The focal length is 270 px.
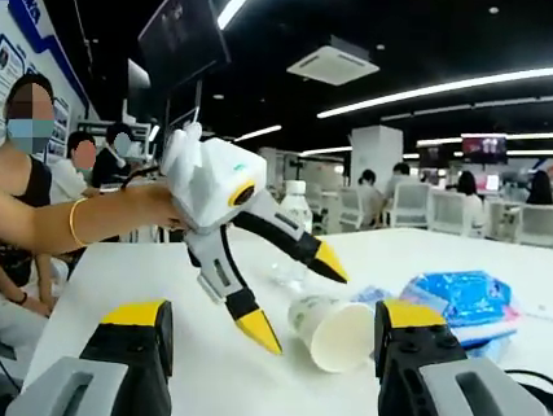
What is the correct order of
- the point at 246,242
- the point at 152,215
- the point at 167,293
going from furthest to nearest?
1. the point at 246,242
2. the point at 167,293
3. the point at 152,215

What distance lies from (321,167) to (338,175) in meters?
0.38

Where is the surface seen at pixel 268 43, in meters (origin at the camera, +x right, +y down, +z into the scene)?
(-0.098, -2.247, 3.296)

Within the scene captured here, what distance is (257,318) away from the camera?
220mm

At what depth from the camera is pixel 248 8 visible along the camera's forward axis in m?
2.49

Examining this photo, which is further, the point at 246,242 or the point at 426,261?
the point at 246,242

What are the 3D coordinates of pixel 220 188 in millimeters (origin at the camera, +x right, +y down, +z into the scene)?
(-41, -14, 203)

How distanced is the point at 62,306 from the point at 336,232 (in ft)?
13.42

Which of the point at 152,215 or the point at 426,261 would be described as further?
the point at 426,261

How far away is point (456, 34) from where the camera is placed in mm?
2310

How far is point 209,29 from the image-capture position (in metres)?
0.66

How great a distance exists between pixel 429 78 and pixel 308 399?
15.660 ft

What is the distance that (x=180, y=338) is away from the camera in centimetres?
26.9

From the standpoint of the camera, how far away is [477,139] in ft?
8.75

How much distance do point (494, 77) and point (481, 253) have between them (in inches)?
152.10

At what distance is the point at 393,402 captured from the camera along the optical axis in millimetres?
59

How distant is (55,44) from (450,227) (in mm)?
4968

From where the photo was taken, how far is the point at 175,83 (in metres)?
0.92

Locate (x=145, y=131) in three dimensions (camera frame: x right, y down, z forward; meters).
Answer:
(-2.337, -1.326, 4.381)

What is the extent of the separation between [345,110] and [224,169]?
5.32 m

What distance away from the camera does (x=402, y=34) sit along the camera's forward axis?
2648 millimetres

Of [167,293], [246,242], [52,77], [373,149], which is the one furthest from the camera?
[373,149]

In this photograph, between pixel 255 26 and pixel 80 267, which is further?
pixel 255 26
